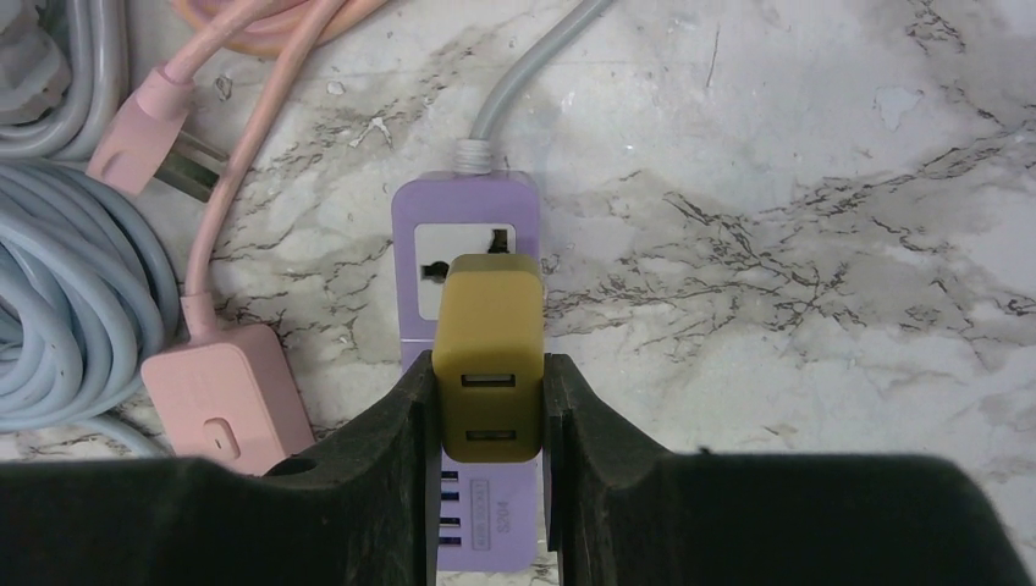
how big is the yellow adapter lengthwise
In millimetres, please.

55 millimeters.

